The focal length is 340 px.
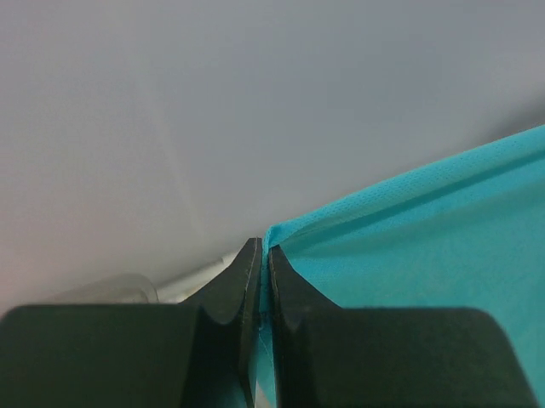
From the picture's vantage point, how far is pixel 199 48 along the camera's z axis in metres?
0.26

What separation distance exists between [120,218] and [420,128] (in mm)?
435

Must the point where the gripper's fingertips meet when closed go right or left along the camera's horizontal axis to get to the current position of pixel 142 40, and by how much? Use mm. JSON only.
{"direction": "left", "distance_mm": 86}

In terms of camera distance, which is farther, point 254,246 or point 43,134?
point 43,134

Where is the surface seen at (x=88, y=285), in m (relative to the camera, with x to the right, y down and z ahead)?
(-0.236, 0.104, 0.443)

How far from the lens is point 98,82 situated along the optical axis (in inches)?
9.66

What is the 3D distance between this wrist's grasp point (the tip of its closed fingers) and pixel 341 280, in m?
0.05

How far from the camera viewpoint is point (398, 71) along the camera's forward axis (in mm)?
379

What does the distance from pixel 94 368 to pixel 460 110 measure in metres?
0.60

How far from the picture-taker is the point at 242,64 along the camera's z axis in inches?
11.25

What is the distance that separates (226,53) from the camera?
272 mm

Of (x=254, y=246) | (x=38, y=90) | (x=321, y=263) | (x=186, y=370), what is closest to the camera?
(x=186, y=370)

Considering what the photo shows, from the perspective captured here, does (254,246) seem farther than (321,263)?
No

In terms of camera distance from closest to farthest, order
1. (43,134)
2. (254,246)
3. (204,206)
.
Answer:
(254,246) → (43,134) → (204,206)

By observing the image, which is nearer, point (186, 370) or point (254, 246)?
point (186, 370)

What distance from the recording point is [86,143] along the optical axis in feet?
0.92

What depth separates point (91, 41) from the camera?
0.22 meters

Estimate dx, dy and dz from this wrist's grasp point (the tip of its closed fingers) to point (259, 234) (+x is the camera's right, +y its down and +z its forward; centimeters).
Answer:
(-0.9, 2.6, 38.9)

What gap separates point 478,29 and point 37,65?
1.458ft

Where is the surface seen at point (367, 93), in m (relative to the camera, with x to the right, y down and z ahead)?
(0.118, -0.132, 0.385)

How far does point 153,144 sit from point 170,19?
0.12m

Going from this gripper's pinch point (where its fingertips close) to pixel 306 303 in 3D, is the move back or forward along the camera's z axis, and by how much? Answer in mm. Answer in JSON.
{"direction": "back", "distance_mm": 71}

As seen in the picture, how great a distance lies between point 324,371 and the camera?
0.096 feet

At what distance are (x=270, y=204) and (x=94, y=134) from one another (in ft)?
0.86

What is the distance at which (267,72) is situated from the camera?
11.99 inches

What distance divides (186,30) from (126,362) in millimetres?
262

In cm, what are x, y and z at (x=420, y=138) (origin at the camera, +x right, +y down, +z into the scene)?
(24.4, -10.8, 52.4)
